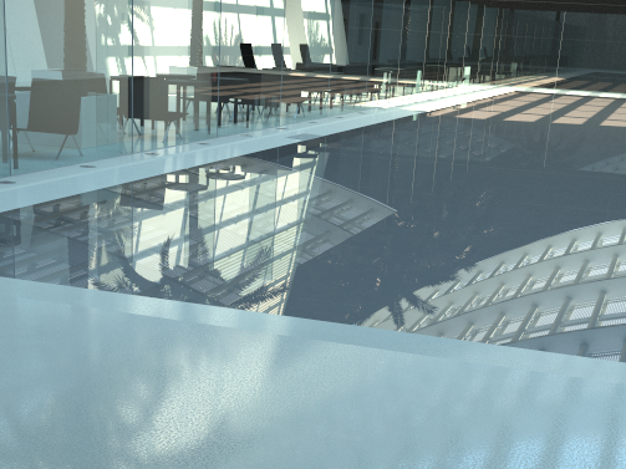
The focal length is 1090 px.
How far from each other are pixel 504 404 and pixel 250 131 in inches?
537

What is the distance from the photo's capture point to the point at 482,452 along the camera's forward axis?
4.48 meters

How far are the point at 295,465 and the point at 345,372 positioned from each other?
4.33 feet

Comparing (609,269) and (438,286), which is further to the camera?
(609,269)

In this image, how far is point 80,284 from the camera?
23.8 feet

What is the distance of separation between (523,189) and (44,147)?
5612mm

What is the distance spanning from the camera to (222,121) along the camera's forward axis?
17.2 m

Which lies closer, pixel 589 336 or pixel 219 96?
pixel 589 336

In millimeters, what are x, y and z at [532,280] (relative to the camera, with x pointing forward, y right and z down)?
(8224, 1631, 350)

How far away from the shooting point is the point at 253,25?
59.2 ft

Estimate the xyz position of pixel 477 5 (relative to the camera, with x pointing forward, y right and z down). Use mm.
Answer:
(36593, 5172, -7058)

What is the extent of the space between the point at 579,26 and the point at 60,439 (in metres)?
39.0

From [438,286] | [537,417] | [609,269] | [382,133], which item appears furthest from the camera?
[382,133]

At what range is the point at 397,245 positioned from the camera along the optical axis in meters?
9.32

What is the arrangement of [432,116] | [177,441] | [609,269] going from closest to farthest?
[177,441], [609,269], [432,116]

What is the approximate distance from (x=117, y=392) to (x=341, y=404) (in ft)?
3.42

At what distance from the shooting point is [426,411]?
4.97m

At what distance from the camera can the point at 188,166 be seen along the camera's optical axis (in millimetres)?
13812

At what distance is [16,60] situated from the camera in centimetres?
1170

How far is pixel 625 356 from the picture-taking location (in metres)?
6.28

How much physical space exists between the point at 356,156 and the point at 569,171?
2985 millimetres

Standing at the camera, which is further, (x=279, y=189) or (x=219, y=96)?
(x=219, y=96)

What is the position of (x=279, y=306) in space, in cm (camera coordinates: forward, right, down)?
(697, -21, 46)
